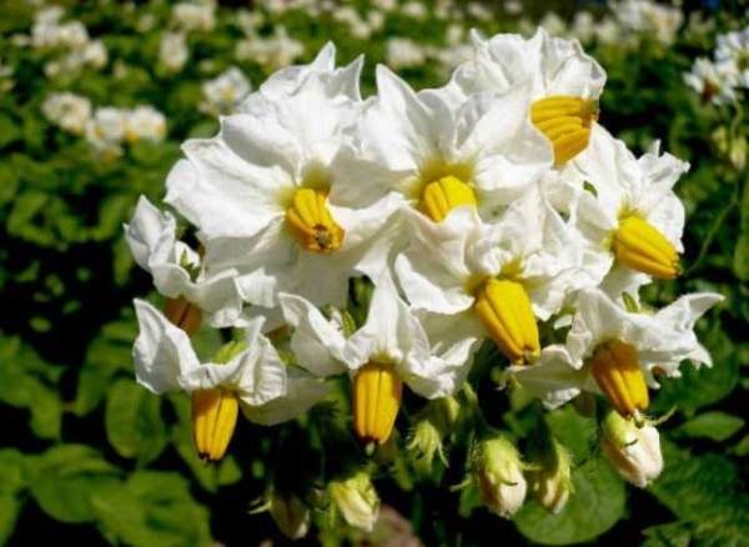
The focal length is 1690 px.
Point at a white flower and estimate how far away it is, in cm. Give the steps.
Location: (286, 186)
Endpoints: (274, 306), (283, 71)
Size in pixels = √((283 - 274)² + (306 - 71)²) = 235 px
Actual size ≈ 2.6 cm
Distance from the camera = focal length · actual size / size in pixels = 1690 · 2.6 / 235 = 18.7 cm
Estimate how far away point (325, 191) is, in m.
0.186
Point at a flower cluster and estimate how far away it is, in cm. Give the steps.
Location: (421, 260)
Endpoints: (136, 260), (715, 295)
Size in pixels = √((715 - 136)² + (295 - 260)²) = 580 px
Actual size ≈ 6.3 cm
Distance from the camera = focal length · actual size / size in pixels = 1690 · 6.3 / 580 = 18.4 cm
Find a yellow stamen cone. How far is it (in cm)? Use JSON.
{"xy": [508, 319], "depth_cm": 17.5}
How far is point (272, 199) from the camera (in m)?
0.187
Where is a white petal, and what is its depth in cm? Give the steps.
Location: (160, 351)
Endpoints: (145, 301), (172, 390)
Size in pixels = √((172 - 145)² + (390 - 301)²) = 93 px
Actual size ≈ 1.0 cm
Distance from the camera = focal length · actual size / size in pixels = 1690 · 1.0 / 93 = 18.2 cm
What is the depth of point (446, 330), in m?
0.185
